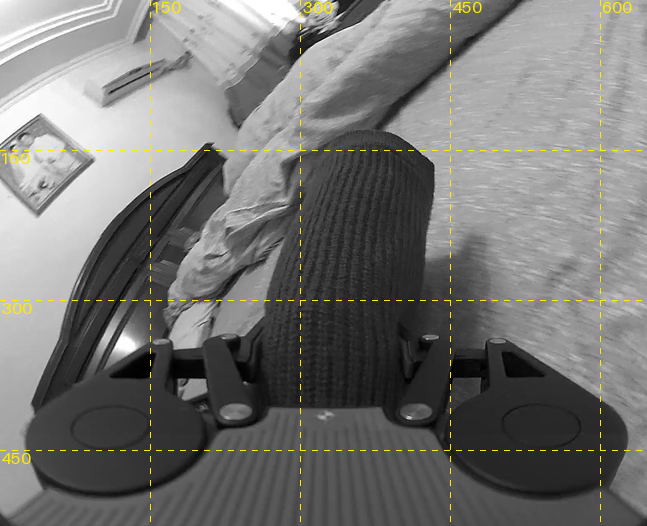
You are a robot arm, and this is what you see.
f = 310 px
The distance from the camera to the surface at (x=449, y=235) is 0.298 meters.
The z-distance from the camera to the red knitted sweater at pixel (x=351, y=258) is 0.118 meters.
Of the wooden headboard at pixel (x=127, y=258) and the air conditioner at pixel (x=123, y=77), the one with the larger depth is the air conditioner.
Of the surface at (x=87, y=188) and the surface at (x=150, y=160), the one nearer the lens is the surface at (x=87, y=188).
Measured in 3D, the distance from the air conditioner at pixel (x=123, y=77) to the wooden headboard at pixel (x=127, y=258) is 1.515 meters.
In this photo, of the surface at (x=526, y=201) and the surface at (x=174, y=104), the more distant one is the surface at (x=174, y=104).
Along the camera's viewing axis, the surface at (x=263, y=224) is 0.816 meters out.
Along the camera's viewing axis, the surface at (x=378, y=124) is 0.642 meters out.
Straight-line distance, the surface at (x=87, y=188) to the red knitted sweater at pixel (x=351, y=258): 1.991 meters.
